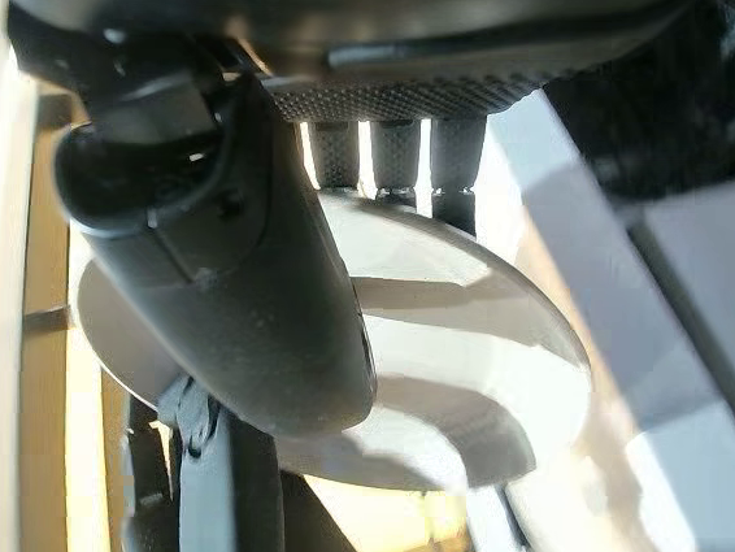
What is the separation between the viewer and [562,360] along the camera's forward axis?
0.120 m

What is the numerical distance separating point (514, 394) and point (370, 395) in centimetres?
8.6

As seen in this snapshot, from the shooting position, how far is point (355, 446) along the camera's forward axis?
0.217m

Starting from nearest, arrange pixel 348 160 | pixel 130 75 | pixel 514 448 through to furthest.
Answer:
pixel 130 75, pixel 348 160, pixel 514 448

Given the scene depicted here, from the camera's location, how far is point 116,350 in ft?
0.475

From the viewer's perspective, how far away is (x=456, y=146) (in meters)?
0.109

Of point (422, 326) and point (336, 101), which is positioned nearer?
point (336, 101)

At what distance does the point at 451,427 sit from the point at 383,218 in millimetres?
125

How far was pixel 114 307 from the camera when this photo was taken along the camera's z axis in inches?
5.51

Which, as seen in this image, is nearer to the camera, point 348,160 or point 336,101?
point 336,101

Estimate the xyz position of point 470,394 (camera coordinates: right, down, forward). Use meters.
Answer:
(0.043, 0.049, 0.162)

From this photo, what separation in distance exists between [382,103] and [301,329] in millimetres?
46

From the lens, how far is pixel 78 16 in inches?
1.66

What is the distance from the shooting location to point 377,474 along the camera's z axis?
9.08 inches

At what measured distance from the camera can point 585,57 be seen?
0.055m

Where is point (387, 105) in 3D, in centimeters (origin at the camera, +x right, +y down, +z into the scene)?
(0.4, -3.4, 7.9)

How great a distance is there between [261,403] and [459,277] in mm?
62

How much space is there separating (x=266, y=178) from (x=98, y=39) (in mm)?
23

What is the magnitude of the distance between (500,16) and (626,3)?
15 millimetres

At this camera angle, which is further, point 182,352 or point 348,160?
point 348,160

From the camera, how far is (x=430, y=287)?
11.7cm

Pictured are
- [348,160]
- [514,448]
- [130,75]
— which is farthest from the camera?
[514,448]

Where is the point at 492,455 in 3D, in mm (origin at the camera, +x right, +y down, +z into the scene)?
(57, 82, 180)
